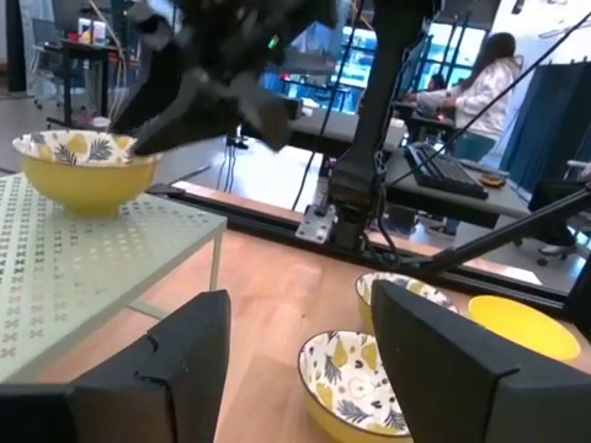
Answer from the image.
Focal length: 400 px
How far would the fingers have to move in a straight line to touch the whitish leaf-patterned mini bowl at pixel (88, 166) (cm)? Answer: 23.9 centimeters
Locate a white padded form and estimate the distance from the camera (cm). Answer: I don't see any white padded form in this image.
